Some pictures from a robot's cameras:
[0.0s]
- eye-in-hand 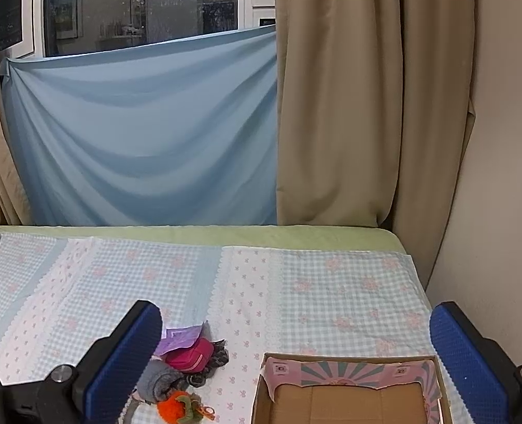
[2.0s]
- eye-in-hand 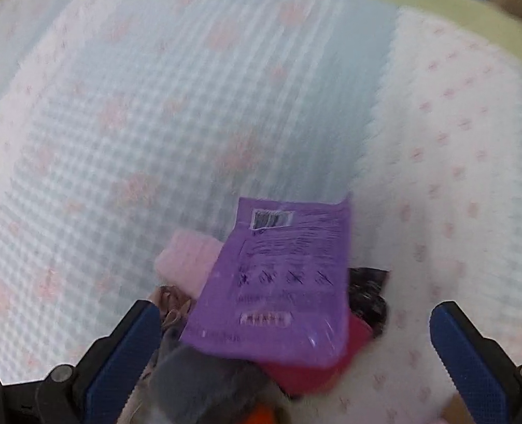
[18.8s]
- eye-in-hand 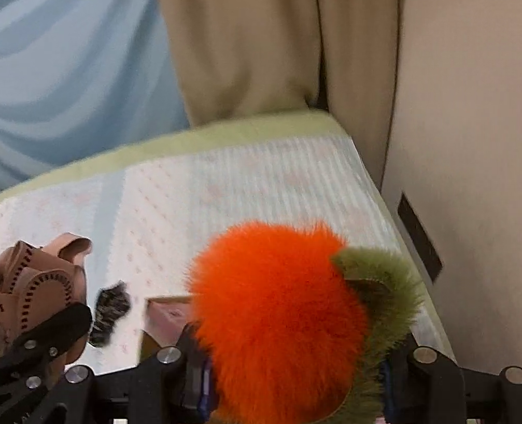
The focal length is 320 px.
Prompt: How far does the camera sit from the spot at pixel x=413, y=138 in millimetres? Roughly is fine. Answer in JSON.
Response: {"result_mm": 709}

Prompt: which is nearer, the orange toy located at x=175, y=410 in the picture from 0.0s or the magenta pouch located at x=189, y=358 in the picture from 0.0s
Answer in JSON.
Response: {"result": "orange toy"}

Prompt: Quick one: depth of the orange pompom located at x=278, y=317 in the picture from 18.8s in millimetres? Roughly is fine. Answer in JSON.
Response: {"result_mm": 83}

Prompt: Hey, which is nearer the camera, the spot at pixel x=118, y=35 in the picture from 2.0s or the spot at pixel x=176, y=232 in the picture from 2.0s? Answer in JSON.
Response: {"result": "spot at pixel x=176, y=232 in the picture from 2.0s"}

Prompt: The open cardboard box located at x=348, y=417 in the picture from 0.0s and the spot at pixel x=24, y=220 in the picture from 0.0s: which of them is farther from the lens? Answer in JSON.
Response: {"result": "spot at pixel x=24, y=220 in the picture from 0.0s"}

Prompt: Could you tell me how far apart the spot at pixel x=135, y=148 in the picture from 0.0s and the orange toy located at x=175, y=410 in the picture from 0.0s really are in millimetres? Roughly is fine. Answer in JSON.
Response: {"result_mm": 943}

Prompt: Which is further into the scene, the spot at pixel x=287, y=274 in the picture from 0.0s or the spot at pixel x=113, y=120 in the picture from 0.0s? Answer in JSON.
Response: {"result": "spot at pixel x=113, y=120 in the picture from 0.0s"}

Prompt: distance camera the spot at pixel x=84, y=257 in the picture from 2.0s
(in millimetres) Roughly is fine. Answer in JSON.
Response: {"result_mm": 288}

